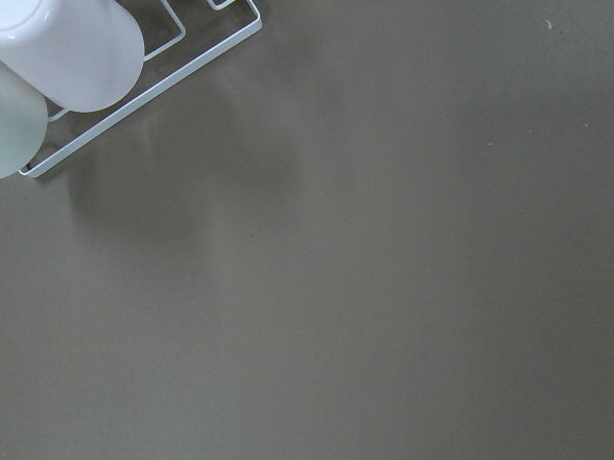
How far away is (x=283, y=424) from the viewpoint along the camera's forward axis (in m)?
0.375

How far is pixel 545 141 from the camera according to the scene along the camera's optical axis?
383mm

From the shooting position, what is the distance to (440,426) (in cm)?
37.2

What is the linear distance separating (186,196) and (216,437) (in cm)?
19.2

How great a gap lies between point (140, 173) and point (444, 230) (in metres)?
0.246

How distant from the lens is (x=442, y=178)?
15.08 inches

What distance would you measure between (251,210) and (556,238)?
0.779ft

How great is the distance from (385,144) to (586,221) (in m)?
0.165

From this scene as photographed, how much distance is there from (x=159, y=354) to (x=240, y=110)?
205 millimetres

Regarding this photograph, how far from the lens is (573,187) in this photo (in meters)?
0.380

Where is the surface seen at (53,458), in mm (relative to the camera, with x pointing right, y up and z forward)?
(-202, -182, 378)

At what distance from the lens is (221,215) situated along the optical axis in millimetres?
386

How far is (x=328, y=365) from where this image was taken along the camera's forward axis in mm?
377

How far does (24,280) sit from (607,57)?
1.626ft

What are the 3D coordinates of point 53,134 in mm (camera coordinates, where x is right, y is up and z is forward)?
(-207, 79, 394)

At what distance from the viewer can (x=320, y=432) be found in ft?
1.226

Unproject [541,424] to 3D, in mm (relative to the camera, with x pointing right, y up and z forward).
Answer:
(178, -148, 370)

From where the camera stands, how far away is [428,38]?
0.391m
